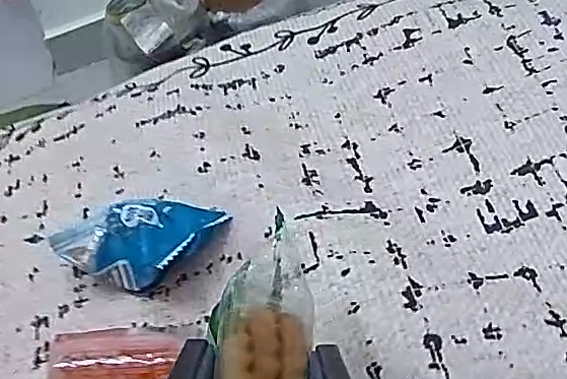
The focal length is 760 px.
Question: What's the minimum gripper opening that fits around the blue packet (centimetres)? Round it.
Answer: 3 cm.

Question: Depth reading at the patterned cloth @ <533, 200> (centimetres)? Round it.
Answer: 26 cm.

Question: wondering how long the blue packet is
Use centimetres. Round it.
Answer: 5 cm.

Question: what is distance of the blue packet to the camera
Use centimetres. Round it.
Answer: 27 cm.

